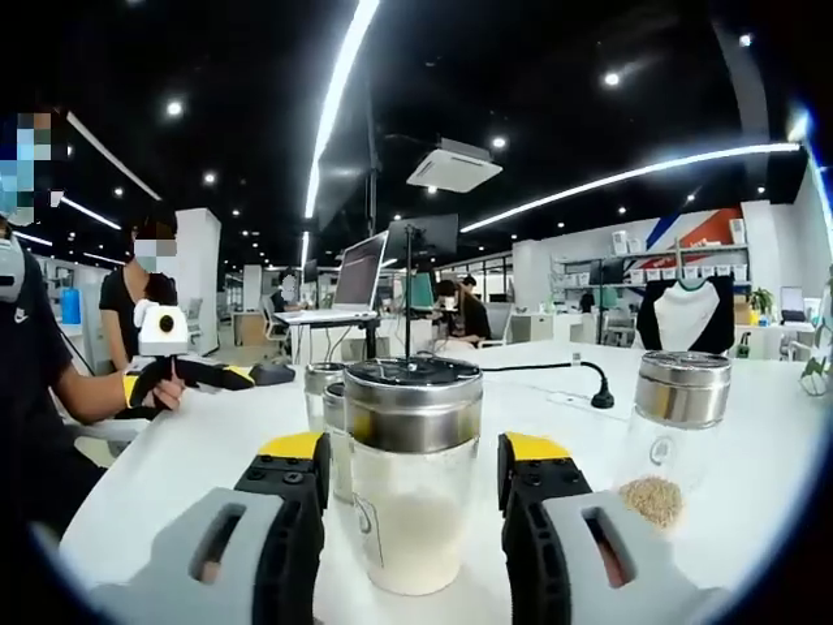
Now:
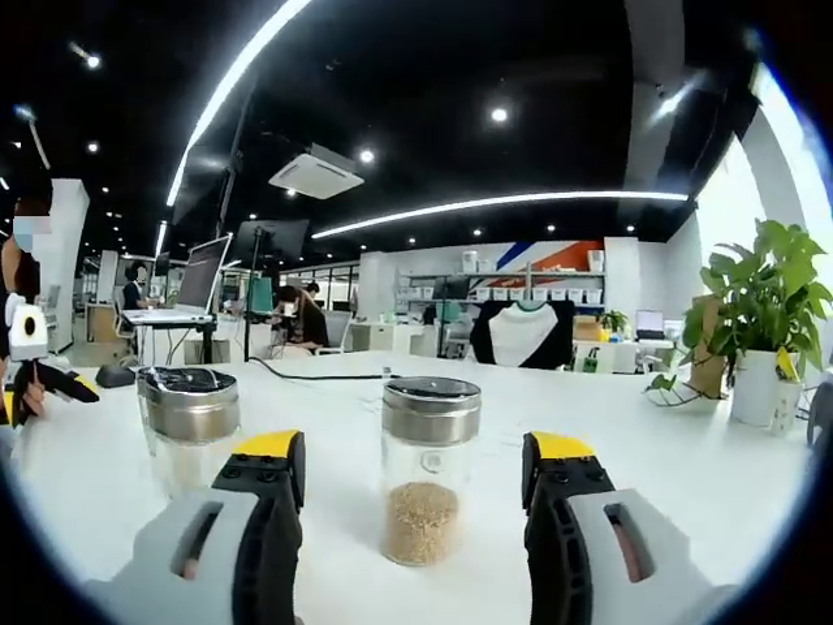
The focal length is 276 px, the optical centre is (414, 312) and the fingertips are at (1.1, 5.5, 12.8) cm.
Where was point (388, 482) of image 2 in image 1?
[618, 478]
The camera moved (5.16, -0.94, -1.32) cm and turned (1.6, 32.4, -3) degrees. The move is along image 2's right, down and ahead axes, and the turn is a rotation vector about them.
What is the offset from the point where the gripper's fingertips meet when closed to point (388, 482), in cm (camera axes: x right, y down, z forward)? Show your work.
Same point in image 1: (618, 478)
Lens distortion: too large to triangulate
Depth by eye ~ 13.3 cm
Right of the camera ~ -1.4 cm
Down from the camera ~ 9.6 cm
Offset = (right, down, depth) - fingertips = (-1.4, 9.6, 13.3) - (1.1, 5.5, 12.8) = (-2.5, 4.1, 0.5) cm
Is that point where the fingertips would close? no
